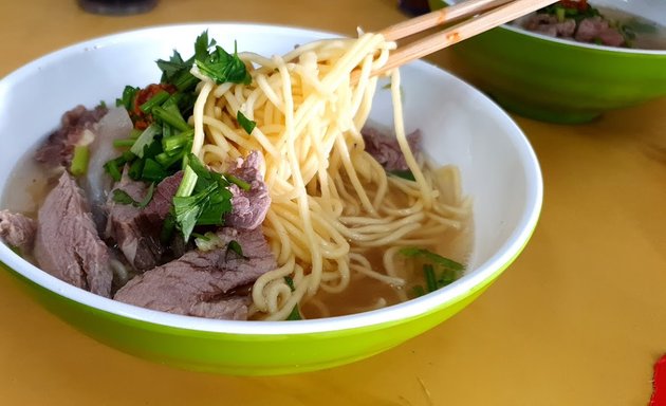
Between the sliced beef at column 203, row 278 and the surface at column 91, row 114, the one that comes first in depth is the sliced beef at column 203, row 278.
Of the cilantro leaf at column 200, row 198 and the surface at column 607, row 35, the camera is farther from the surface at column 607, row 35.
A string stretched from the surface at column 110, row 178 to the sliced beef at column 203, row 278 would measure 0.073 meters.
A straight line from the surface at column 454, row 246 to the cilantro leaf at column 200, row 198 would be 0.112 meters long.
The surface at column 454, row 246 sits 0.408 meters from the camera.
